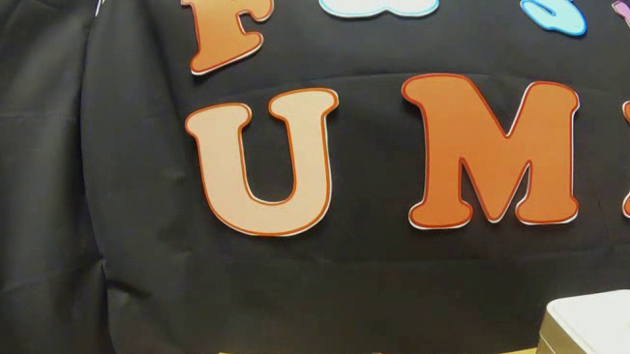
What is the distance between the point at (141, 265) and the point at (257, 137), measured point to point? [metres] 0.417 metres
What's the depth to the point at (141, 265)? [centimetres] 59.5 centimetres
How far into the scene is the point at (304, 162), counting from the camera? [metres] 0.558 metres
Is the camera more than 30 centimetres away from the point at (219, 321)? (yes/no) yes
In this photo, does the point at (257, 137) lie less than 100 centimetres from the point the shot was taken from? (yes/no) yes
